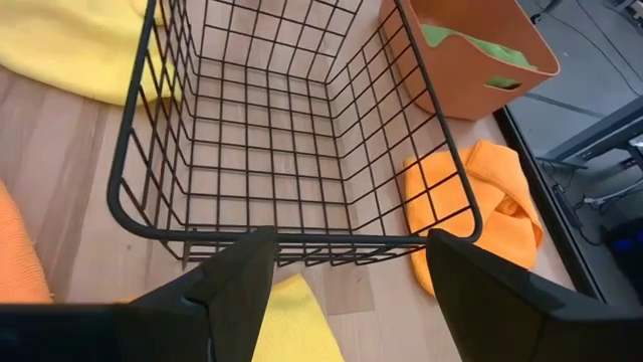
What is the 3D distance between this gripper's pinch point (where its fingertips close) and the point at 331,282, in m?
0.19

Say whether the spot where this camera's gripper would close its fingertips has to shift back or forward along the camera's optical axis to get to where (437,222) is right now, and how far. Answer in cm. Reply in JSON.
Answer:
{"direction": "forward", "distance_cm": 13.8}

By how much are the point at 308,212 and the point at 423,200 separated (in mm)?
127

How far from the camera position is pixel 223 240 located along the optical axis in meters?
0.15

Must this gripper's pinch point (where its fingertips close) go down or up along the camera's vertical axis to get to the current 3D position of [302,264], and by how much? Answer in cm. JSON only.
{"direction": "down", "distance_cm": 5.3}

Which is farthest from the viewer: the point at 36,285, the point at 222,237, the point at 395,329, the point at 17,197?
the point at 395,329

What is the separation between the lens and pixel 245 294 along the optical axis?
0.249 feet

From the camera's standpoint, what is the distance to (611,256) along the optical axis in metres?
2.11

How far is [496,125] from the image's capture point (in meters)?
0.52

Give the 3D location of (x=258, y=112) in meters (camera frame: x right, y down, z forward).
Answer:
(-0.069, -0.075, 0.347)

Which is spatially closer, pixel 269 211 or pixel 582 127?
pixel 269 211

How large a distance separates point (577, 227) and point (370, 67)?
2316 mm

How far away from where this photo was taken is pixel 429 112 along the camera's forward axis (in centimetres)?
46.6

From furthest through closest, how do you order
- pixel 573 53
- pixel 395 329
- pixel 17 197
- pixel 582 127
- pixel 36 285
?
1. pixel 573 53
2. pixel 582 127
3. pixel 395 329
4. pixel 17 197
5. pixel 36 285

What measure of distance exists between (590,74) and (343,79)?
12.741 feet

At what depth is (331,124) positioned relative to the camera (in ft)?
1.25

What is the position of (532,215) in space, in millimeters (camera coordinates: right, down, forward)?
(242, 38, 374)

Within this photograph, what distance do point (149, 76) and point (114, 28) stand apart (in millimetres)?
52

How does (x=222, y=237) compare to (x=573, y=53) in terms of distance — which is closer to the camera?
(x=222, y=237)

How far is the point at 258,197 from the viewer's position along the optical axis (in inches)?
11.75

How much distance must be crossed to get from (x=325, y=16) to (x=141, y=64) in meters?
0.37

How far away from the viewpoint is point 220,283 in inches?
2.59

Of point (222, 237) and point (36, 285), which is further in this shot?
point (36, 285)

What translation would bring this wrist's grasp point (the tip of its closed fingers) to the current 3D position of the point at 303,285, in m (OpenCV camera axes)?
(-0.026, 0.066, 0.160)

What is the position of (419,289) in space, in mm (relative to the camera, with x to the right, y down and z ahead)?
(94, 104, 320)

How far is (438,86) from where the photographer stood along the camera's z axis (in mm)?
422

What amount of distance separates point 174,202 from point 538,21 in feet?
13.49
